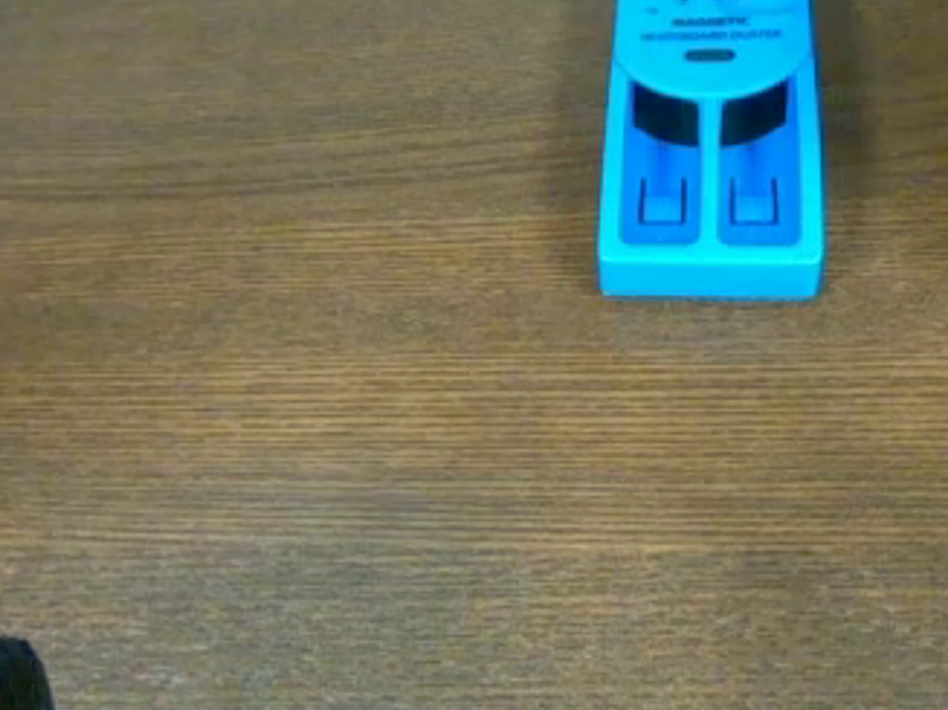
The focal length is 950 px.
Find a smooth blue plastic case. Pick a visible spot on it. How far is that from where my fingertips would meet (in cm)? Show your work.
Where the fingertips would meet: pixel (511, 683), depth ≈ 9.5 cm
Smooth blue plastic case: pixel (714, 186), depth ≈ 22.7 cm
Forward = object depth - fingertip depth = 22.7 - 9.5 = 13.2 cm
Right of the fingertips ≈ 4.7 cm
Down from the fingertips ≈ -7.3 cm
Total distance = √(forward² + right² + down²) = √(13.2² + 4.7² + (-7.3)²) = 15.8 cm
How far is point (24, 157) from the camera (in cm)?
30.0
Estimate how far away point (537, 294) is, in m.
0.244
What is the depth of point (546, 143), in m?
0.271
